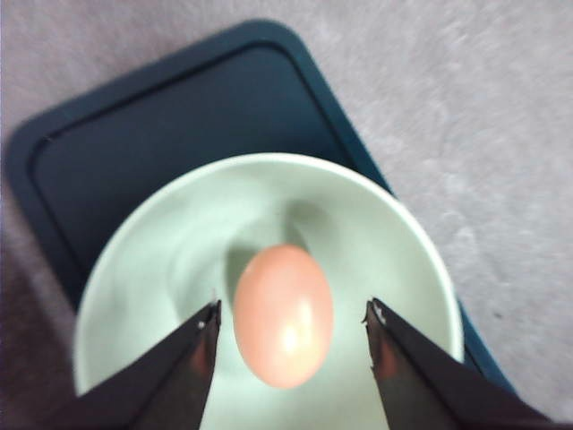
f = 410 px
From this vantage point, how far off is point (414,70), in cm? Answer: Around 24.2 centimeters
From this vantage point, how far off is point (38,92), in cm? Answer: Around 21.3 centimeters
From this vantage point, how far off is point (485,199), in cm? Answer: Around 23.4 centimeters
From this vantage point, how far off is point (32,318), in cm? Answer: Around 19.2 centimeters
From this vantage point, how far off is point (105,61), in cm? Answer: Around 22.0 centimeters
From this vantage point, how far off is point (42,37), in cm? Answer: Around 21.8 centimeters
